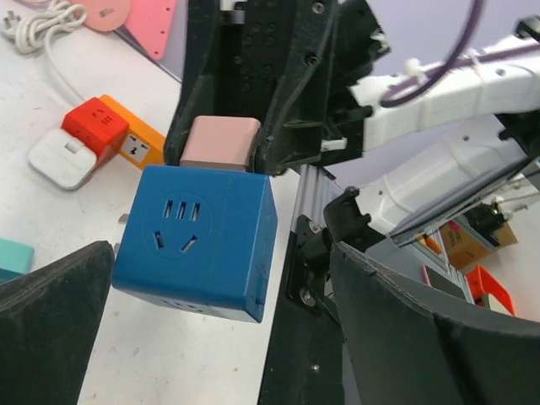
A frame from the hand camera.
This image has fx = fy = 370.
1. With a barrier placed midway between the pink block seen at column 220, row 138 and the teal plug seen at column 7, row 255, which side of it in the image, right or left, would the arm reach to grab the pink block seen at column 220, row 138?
right
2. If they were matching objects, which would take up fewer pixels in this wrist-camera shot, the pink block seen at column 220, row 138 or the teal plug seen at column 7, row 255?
the teal plug
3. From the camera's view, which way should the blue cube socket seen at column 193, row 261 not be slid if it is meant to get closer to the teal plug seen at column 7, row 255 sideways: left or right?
right
